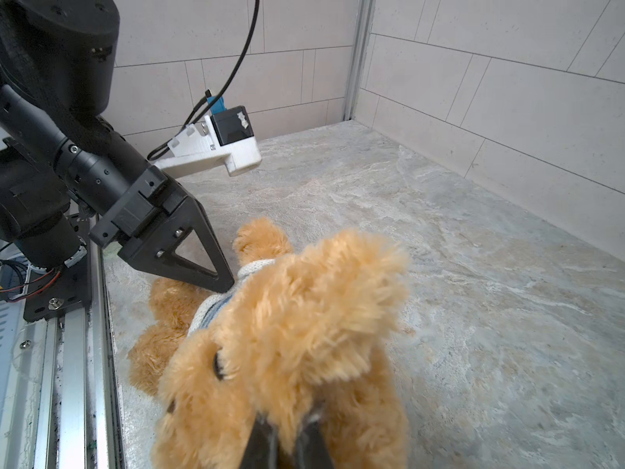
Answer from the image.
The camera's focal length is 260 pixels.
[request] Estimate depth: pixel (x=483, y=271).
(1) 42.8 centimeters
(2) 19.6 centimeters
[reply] (1) 42.8 centimeters
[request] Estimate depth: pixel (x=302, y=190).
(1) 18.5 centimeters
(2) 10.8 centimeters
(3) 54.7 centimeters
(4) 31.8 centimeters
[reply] (3) 54.7 centimeters
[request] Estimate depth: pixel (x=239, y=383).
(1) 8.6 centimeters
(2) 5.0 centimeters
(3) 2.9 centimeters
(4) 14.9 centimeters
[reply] (1) 8.6 centimeters
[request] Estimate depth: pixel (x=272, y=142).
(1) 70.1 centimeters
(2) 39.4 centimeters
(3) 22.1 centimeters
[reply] (1) 70.1 centimeters
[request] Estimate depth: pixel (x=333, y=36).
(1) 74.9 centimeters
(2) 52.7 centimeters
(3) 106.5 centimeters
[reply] (1) 74.9 centimeters
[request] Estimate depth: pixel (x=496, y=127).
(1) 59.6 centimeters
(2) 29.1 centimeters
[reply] (1) 59.6 centimeters
